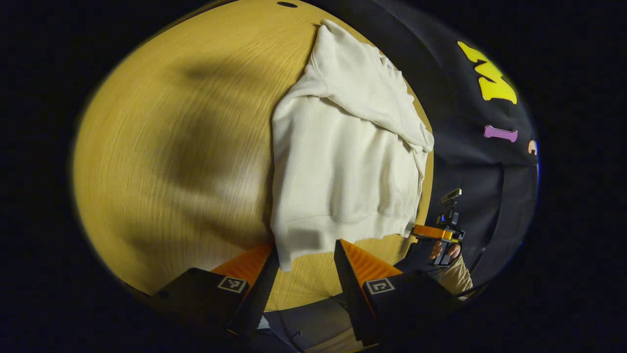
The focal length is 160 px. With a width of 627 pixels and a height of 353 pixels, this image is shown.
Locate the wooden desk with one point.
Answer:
(171, 162)

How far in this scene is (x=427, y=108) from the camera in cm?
54.7
